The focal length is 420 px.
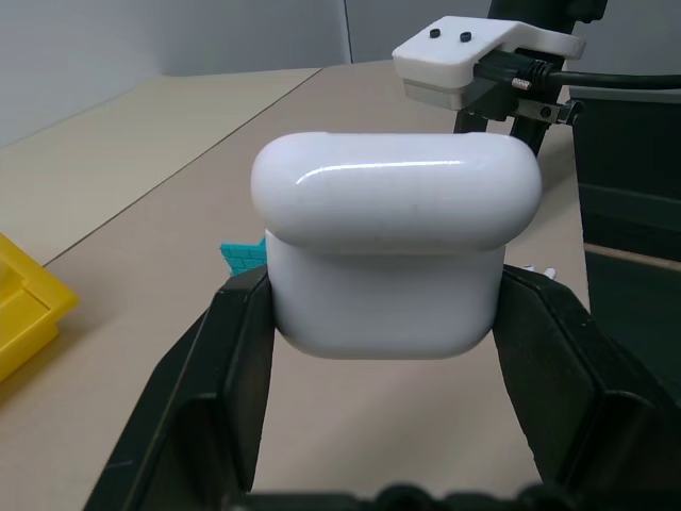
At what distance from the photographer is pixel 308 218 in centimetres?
6.8

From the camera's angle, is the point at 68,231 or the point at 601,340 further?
the point at 68,231

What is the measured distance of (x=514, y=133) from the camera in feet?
0.832

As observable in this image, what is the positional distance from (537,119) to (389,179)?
0.206 m

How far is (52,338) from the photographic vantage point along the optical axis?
0.789 ft

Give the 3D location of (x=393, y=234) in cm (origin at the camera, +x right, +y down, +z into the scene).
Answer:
(0.9, -0.4, 7.0)

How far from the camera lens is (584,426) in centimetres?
6.1

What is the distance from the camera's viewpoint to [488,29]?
0.199m

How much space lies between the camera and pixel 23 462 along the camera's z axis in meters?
0.188

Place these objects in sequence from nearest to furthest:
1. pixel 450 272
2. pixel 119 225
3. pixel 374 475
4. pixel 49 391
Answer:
pixel 450 272, pixel 374 475, pixel 49 391, pixel 119 225

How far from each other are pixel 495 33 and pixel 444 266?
16.5 centimetres

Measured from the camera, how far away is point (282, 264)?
0.277ft

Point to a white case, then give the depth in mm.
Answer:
(394, 245), 71 mm

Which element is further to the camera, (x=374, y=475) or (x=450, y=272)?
(x=374, y=475)

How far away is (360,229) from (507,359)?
0.045 meters

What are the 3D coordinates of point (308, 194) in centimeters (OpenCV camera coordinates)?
(-0.5, -1.0, 6.6)

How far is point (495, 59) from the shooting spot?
0.629ft

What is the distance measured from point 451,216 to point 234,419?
46 millimetres
